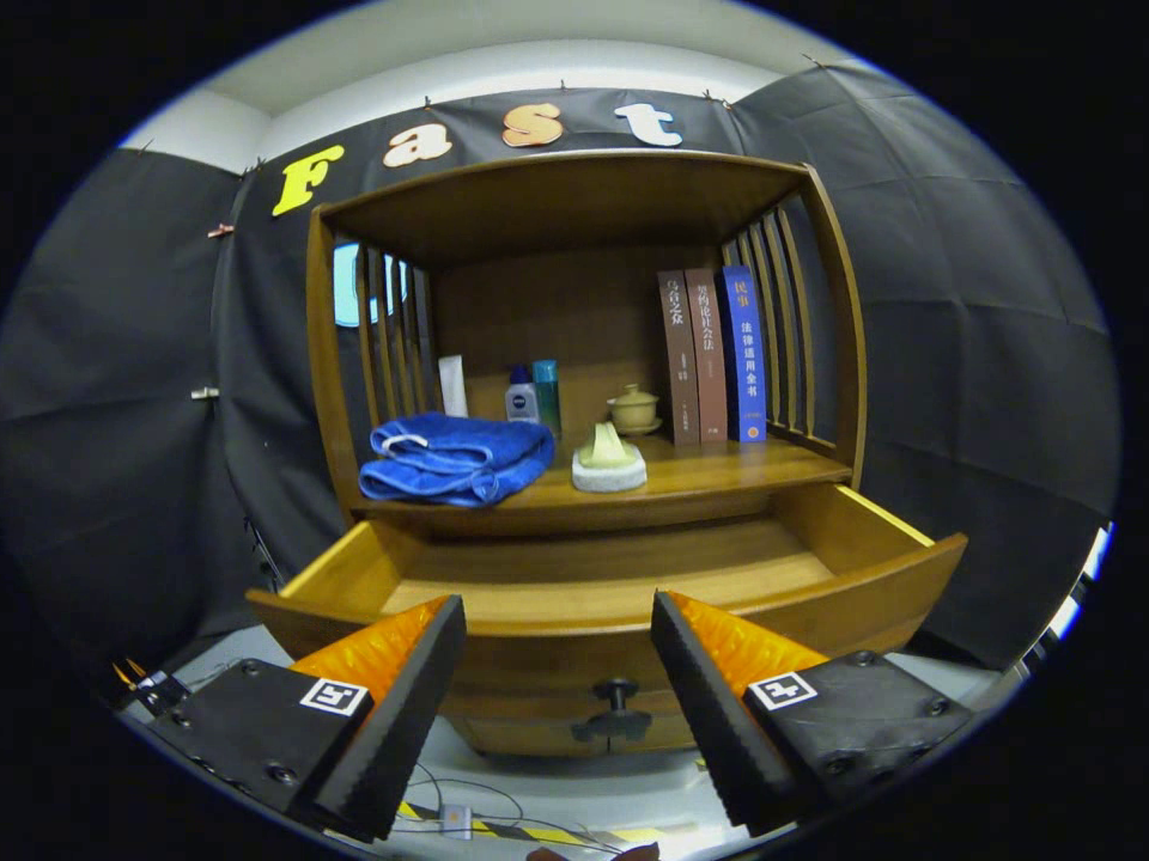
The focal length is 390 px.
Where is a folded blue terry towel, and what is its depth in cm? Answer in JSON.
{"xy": [454, 457], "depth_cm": 38.9}
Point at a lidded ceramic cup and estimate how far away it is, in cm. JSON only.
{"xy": [634, 409], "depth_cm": 57.2}
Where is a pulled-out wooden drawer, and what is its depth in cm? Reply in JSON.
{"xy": [609, 598], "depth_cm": 36.1}
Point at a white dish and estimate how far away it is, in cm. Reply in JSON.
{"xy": [608, 460], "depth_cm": 36.8}
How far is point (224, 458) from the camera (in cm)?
95.4
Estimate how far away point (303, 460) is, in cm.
108.3
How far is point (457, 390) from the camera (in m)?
0.613
